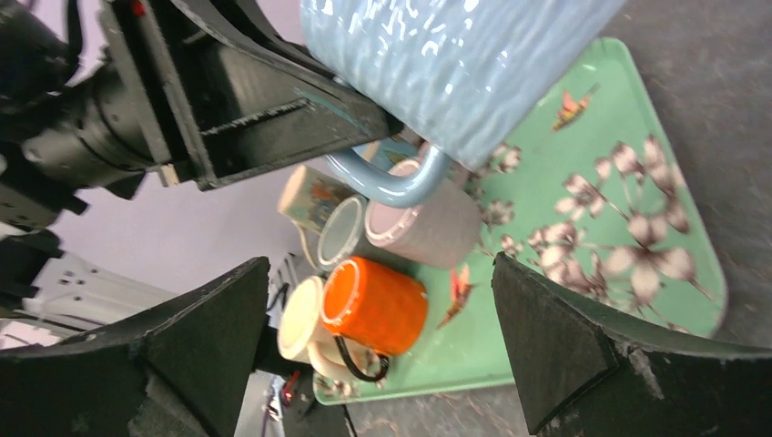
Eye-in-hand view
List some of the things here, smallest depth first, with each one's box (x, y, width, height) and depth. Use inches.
green floral tray: [315, 39, 411, 365]; 12.7 in
pink mug: [365, 159, 117, 110]; 15.0 in
orange mug: [321, 257, 107, 124]; 15.2 in
gray mug: [318, 195, 93, 77]; 18.3 in
patterned mug: [278, 165, 76, 104]; 20.4 in

